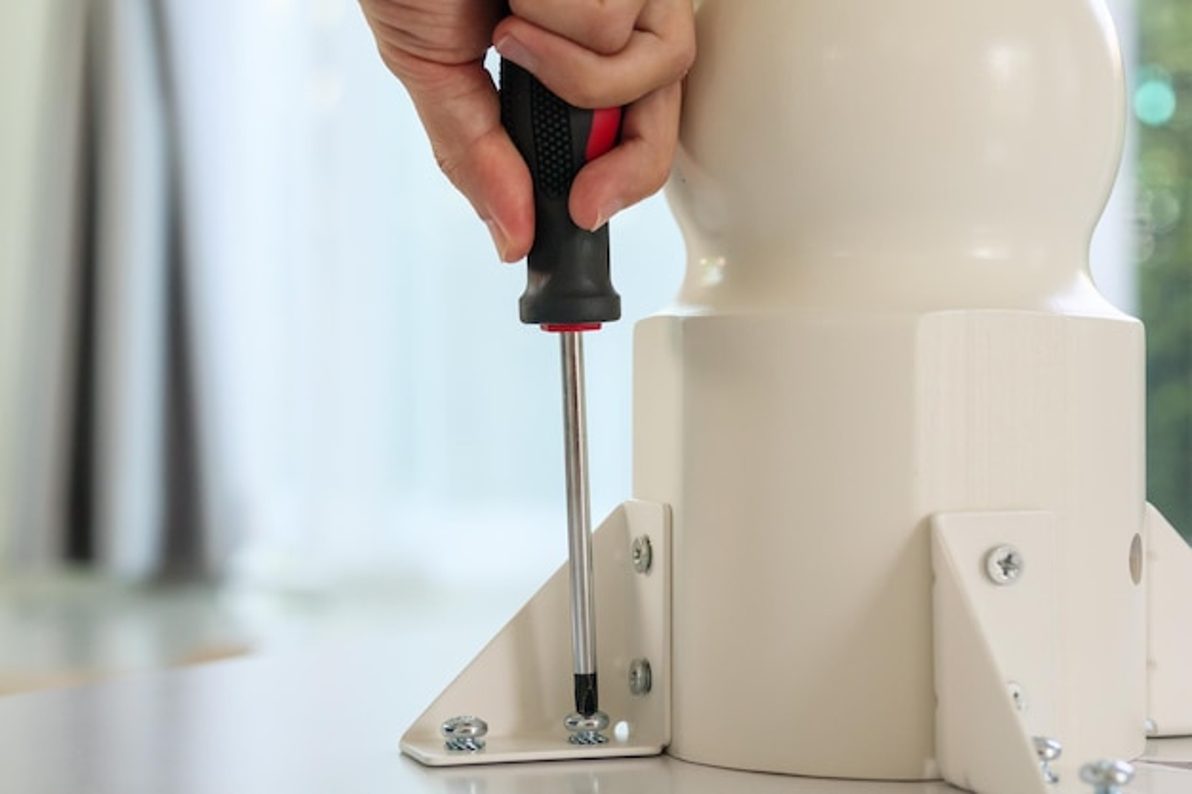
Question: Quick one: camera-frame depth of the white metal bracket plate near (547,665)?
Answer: It's about 0.645 metres away.

